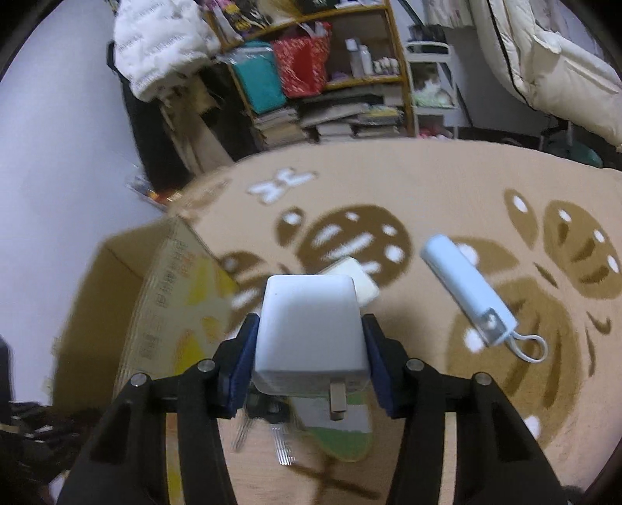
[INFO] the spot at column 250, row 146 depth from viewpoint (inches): 42
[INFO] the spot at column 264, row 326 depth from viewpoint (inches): 4
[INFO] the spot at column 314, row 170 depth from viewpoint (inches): 14
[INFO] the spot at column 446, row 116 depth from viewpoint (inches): 37
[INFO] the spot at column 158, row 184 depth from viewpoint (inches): 35
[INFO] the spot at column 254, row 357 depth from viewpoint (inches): 4
